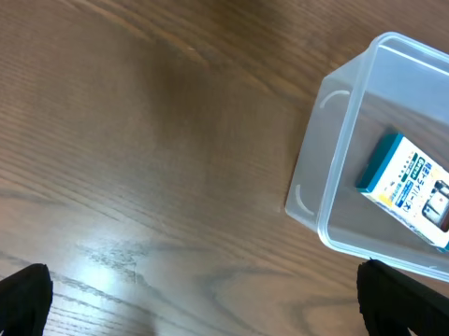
[request] How far must I translate sideways so my jaws align with the box at <406, 183>?
[reply] right: 8.4 inches
[request] How far do the arm's fingertips sit from the container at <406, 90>?
[reply] ~13.3 inches
[request] How far in the gripper's pointing direction does the box at <406, 183> lie beyond the fingertips?
[reply] ~8.8 inches
